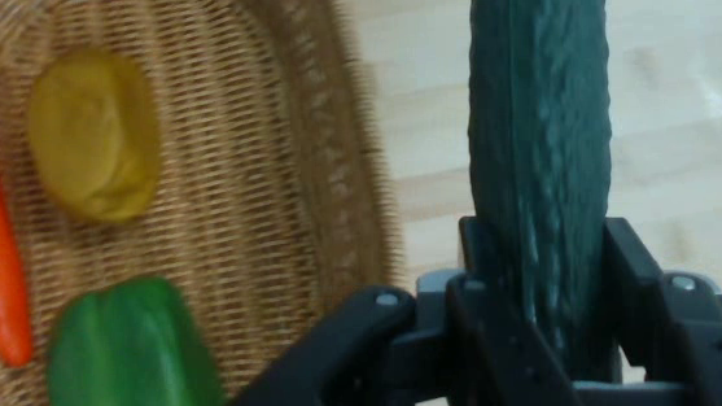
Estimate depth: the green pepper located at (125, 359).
33.3 cm

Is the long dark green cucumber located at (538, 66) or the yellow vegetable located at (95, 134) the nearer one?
The long dark green cucumber

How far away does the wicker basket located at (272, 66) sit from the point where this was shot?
43.2 cm

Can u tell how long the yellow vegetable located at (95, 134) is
8.4 cm

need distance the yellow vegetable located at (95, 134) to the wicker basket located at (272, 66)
10.1 cm

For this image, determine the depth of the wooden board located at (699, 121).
42.6 cm

